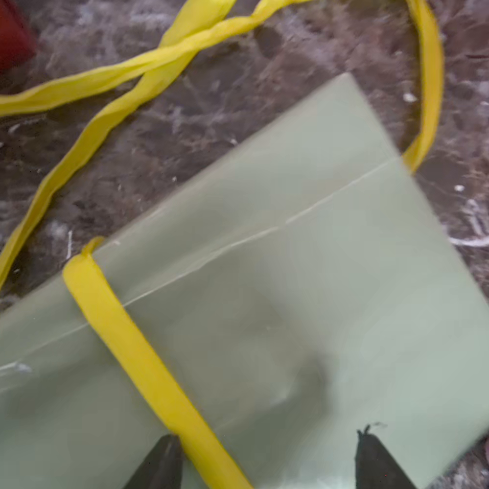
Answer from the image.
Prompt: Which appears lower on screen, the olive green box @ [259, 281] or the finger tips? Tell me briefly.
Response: The finger tips are lower in the picture.

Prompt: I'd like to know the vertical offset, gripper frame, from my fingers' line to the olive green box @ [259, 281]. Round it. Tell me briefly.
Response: Moving 0.04 m up aligns it.

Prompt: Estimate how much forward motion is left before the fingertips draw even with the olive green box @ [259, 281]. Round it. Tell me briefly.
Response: 0.03 m forward.

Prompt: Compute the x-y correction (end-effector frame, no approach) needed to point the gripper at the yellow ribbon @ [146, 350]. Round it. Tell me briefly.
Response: 0.03 m to the left and 0.03 m up.

